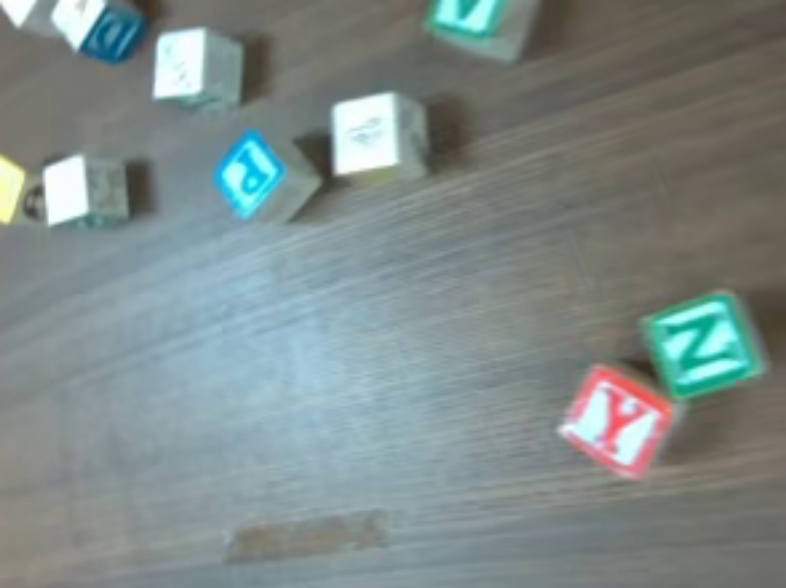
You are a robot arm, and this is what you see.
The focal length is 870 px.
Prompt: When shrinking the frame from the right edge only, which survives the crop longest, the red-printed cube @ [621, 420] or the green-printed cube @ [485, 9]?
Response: the green-printed cube

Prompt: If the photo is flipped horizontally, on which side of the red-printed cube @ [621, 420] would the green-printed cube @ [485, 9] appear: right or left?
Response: right

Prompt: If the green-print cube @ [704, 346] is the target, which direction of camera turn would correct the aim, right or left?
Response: right

